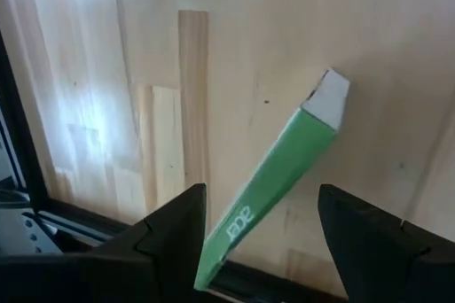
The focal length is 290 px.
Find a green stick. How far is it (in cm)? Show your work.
Pixel: (270, 179)
Edge pixels: (254, 172), (285, 193)
Apparent size = sqrt((285 - 254)^2 + (193 - 172)^2) = 37 px
Actual size: about 1.4 cm
Distance from the camera = focal length * actual size / apparent size = 290 * 1.4 / 37 = 11.0 cm
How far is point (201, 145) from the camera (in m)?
0.22
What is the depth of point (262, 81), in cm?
18.5
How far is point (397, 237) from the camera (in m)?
0.07
